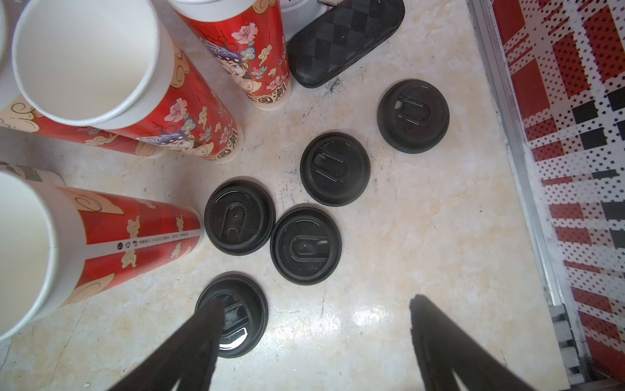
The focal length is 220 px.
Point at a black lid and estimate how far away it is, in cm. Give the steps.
Pixel: (413, 110)
Edge pixels: (387, 91), (438, 142)
Span in pixels = √((438 - 387)² + (142 - 91)²) = 72 px
True span ≈ 8.7 cm
Distance = focal length · true span / span in pixels = 220 · 8.7 / 72 = 26.6 cm
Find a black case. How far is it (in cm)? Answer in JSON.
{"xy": [343, 34], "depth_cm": 26.5}
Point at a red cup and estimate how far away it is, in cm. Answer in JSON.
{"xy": [237, 27], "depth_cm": 15.2}
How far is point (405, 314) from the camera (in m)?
0.268
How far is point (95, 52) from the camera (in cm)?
15.9
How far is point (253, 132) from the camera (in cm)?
29.5
